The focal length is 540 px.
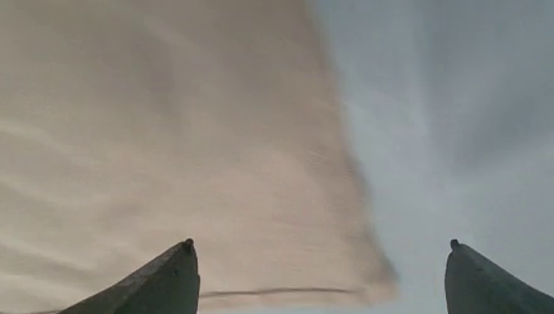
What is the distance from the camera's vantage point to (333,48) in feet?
0.46

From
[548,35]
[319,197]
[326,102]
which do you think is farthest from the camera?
[319,197]

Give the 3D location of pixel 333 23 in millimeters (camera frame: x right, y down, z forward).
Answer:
(14, -33, 136)

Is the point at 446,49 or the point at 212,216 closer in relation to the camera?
the point at 446,49

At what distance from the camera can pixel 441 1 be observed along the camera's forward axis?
0.13 meters

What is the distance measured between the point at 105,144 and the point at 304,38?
0.237ft

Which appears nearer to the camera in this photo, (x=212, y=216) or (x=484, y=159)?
(x=484, y=159)

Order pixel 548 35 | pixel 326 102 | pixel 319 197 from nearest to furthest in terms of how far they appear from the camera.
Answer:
1. pixel 548 35
2. pixel 326 102
3. pixel 319 197

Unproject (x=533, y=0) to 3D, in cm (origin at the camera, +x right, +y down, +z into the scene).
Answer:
(6.0, -3.6, 12.4)

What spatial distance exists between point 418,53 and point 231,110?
5.4cm

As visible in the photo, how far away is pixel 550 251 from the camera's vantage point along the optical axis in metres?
0.17

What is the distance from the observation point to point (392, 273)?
0.608ft

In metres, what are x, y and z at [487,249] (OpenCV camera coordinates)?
(0.070, 0.030, 0.172)

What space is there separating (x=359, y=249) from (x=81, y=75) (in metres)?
0.10

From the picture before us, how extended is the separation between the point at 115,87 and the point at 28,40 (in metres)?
0.03

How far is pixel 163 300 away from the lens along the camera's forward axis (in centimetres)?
11.6

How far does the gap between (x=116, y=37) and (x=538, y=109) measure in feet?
0.37

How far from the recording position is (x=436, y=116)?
0.479 feet

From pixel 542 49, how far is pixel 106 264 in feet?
0.54

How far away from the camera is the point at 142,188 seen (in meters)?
0.18

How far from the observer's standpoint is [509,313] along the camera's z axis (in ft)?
0.30

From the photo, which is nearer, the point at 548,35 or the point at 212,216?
the point at 548,35

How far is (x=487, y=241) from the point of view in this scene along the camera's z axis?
0.17m
